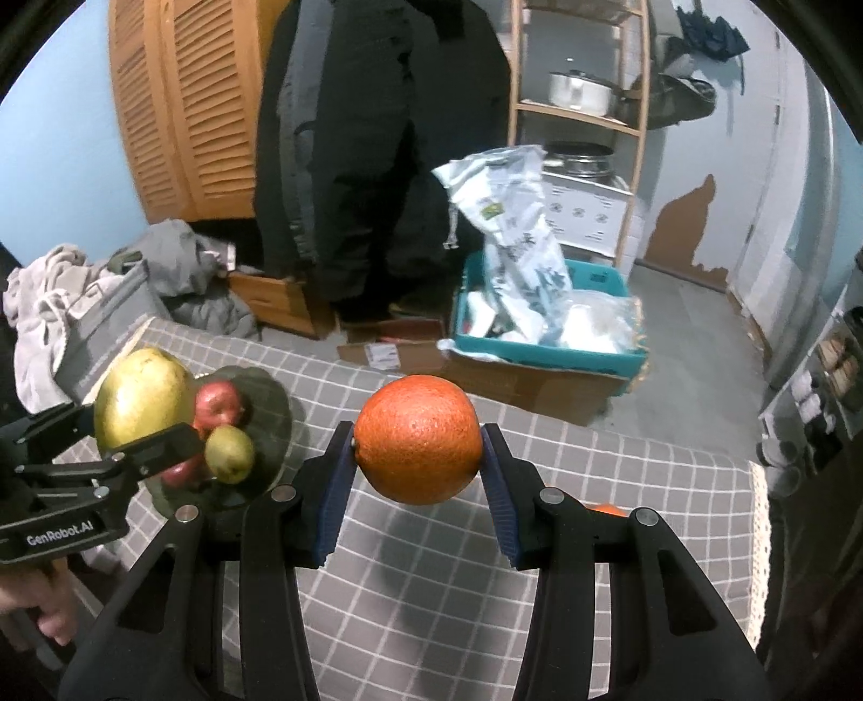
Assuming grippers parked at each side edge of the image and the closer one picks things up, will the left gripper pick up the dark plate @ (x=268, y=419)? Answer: Yes
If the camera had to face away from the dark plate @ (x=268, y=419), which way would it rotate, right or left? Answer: Right
